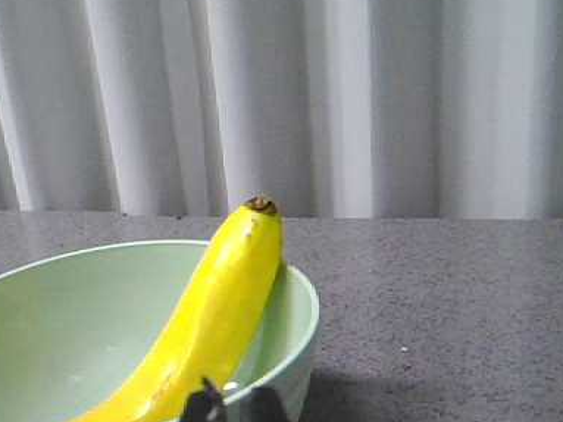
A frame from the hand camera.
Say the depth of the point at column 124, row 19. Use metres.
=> 0.740 m.
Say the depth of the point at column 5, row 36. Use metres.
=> 0.775 m.
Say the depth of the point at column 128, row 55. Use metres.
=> 0.753 m.
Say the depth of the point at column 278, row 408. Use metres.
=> 0.105 m.
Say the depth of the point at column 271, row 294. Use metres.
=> 0.380 m.
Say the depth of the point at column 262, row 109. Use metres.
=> 0.744 m.
